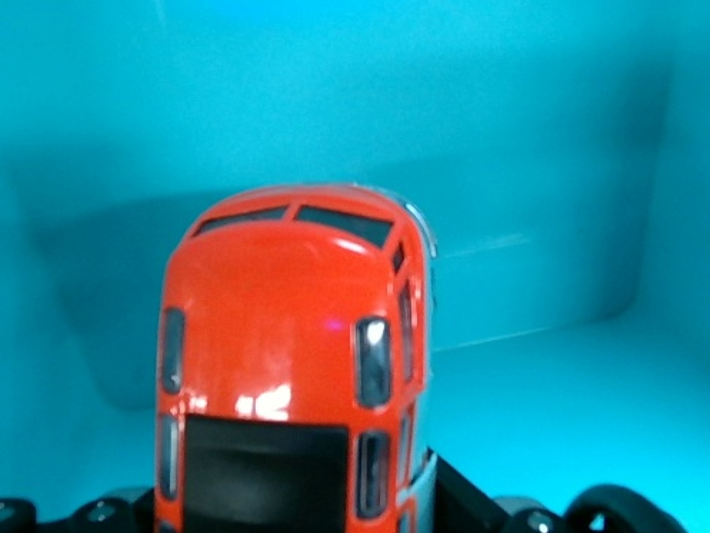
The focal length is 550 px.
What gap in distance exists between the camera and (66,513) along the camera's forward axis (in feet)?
0.654

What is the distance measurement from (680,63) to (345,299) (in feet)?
0.590

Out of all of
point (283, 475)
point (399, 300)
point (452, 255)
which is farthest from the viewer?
point (452, 255)

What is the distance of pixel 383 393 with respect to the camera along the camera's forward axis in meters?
0.107

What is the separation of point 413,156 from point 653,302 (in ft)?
0.438

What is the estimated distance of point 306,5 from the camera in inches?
6.87

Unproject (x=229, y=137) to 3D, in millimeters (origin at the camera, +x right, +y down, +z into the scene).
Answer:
(-43, -44, 189)

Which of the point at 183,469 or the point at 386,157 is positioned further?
the point at 386,157

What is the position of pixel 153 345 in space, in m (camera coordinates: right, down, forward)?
(-0.080, 0.031, 0.221)

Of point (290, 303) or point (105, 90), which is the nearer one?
point (290, 303)

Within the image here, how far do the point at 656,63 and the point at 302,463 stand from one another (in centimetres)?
19.6

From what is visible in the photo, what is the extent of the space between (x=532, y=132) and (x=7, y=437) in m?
0.211

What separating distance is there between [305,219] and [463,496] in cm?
6.7

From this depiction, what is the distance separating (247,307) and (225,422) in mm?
21

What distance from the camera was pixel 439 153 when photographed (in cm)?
20.4

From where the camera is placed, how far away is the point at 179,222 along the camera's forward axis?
0.199 metres

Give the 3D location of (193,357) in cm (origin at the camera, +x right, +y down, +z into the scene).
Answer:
(-3.0, 1.7, 10.5)

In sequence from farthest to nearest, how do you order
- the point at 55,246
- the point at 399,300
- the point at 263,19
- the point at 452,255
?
1. the point at 452,255
2. the point at 55,246
3. the point at 263,19
4. the point at 399,300

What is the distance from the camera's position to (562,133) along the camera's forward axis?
209 millimetres

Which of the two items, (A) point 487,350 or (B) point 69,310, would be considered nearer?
(B) point 69,310

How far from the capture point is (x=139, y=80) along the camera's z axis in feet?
0.578

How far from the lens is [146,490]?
0.127m

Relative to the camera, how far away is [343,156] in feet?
0.651
